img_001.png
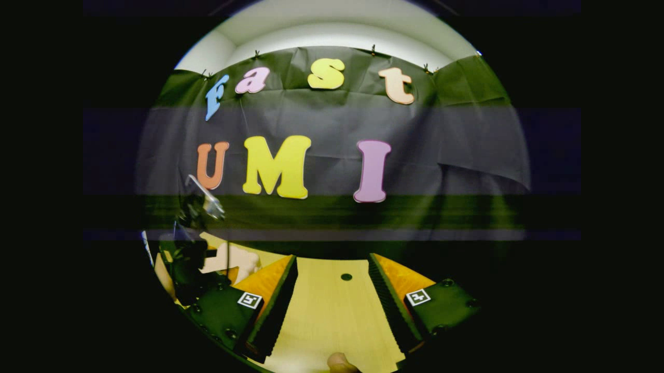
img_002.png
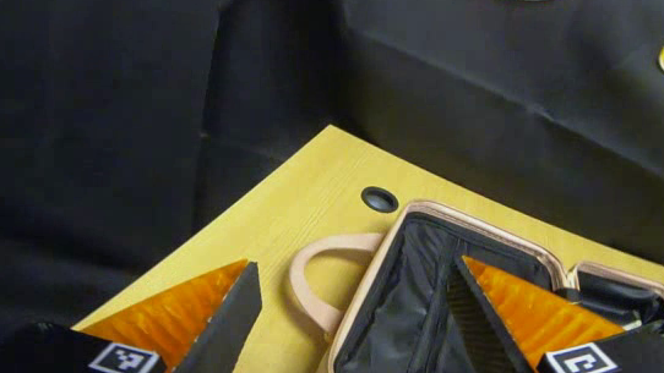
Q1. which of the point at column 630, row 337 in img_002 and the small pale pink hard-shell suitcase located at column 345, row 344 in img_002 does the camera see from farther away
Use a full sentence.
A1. Of the two, the point at column 630, row 337 in img_002 and the small pale pink hard-shell suitcase located at column 345, row 344 in img_002, the farther is the small pale pink hard-shell suitcase located at column 345, row 344 in img_002.

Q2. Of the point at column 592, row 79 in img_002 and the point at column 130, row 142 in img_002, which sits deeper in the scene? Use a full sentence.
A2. Given the point at column 592, row 79 in img_002 and the point at column 130, row 142 in img_002, the farther one from the lens is the point at column 130, row 142 in img_002.

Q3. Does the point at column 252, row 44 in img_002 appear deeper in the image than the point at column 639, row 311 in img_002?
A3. yes

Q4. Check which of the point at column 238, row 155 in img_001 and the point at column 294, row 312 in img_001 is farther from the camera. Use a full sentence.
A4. Given the point at column 238, row 155 in img_001 and the point at column 294, row 312 in img_001, the farther one from the lens is the point at column 238, row 155 in img_001.

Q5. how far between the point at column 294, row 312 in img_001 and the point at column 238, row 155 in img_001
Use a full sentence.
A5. The Euclidean distance from the point at column 294, row 312 in img_001 to the point at column 238, row 155 in img_001 measures 35.3in.

